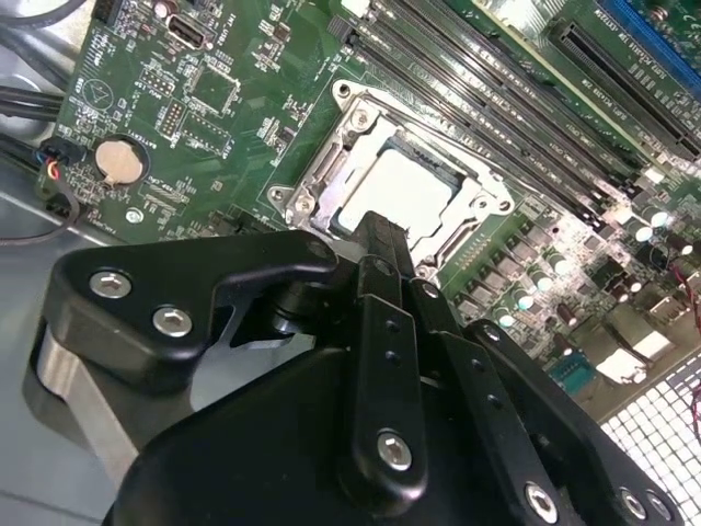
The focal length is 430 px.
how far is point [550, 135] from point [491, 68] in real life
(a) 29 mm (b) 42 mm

b

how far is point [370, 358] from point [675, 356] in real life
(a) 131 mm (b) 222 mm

b

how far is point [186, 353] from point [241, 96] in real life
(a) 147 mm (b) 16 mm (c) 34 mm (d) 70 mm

a

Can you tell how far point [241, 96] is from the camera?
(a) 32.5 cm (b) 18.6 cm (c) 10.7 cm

b

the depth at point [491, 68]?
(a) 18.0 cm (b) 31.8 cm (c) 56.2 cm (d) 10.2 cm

a

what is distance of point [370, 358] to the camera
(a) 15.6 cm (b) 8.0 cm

b

